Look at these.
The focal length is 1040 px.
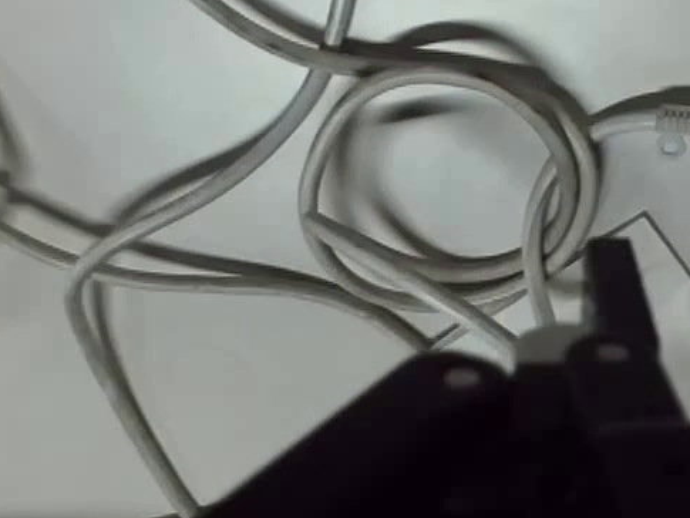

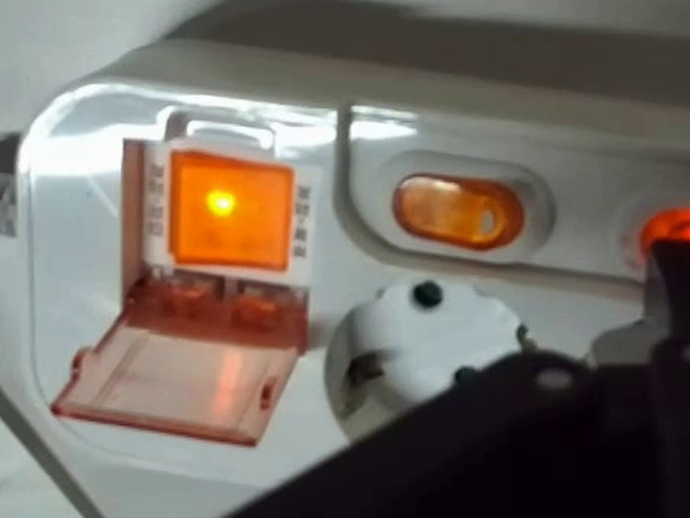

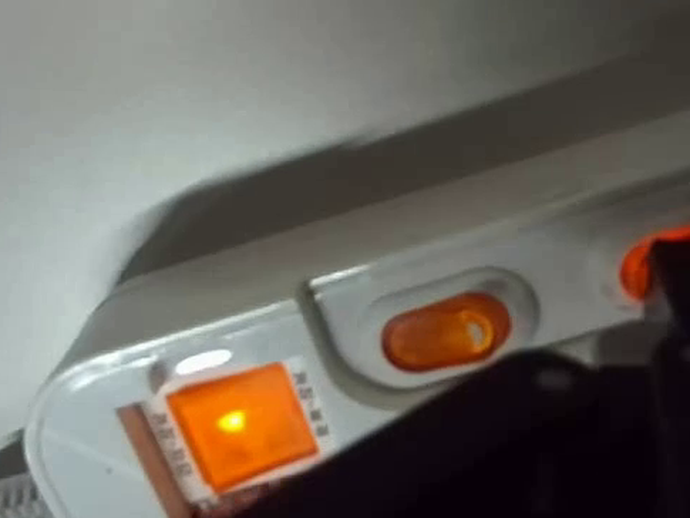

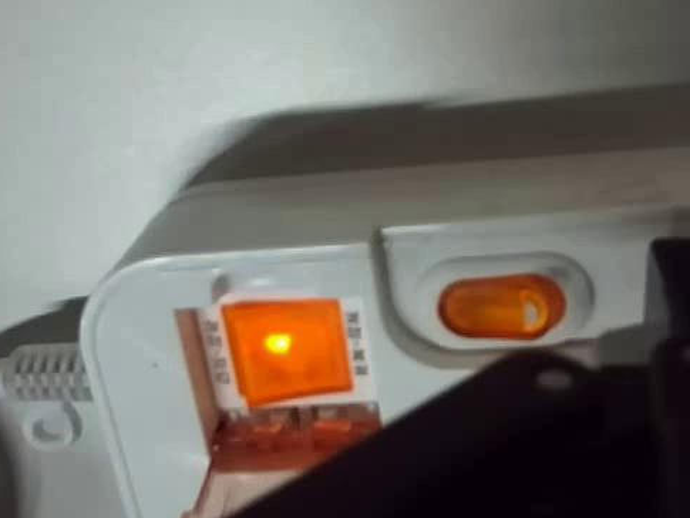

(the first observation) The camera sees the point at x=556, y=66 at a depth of 16.8 in.
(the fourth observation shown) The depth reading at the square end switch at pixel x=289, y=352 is 7.5 in.
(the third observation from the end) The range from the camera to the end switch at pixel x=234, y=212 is 7.2 in.
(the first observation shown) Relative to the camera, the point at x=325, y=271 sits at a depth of 18.7 in.
